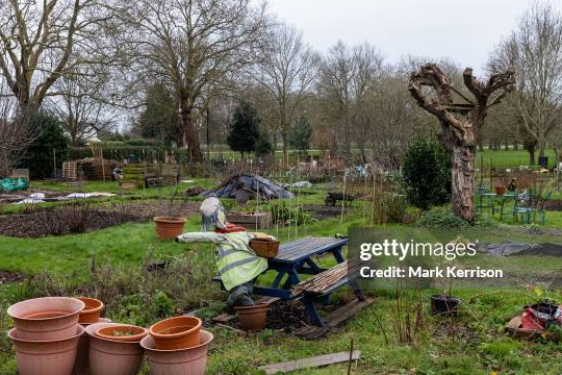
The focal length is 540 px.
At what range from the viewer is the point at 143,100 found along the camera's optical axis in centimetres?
2687

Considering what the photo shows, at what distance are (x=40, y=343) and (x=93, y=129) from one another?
4033 cm

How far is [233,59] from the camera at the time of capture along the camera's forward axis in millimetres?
25997

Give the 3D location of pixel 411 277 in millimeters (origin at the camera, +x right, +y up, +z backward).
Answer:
(1558, -1073, -6376)

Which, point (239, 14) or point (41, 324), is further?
point (239, 14)

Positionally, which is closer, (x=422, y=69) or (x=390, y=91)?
(x=422, y=69)

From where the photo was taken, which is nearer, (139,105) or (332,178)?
(332,178)

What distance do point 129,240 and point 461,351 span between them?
20.5 feet

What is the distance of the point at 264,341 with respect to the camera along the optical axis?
4.85 m

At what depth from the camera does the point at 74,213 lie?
10.1 metres

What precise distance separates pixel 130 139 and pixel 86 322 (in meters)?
41.6

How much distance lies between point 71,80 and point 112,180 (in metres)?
4.60

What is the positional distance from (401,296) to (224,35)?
22.6 m

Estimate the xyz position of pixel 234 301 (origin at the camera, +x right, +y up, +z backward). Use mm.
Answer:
(-453, -1116, -5267)

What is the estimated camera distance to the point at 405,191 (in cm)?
1175

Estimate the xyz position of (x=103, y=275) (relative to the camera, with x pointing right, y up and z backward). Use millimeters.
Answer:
(-1973, -978, -6008)

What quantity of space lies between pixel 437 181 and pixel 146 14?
18.3 m

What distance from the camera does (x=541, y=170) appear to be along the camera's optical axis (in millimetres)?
21708

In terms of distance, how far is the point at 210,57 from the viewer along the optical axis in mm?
25672

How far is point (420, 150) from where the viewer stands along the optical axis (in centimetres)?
1122

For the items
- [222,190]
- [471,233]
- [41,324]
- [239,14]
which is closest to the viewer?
[41,324]

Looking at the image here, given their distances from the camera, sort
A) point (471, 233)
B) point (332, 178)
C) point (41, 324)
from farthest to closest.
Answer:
point (332, 178)
point (471, 233)
point (41, 324)

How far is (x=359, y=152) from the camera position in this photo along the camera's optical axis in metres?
21.4
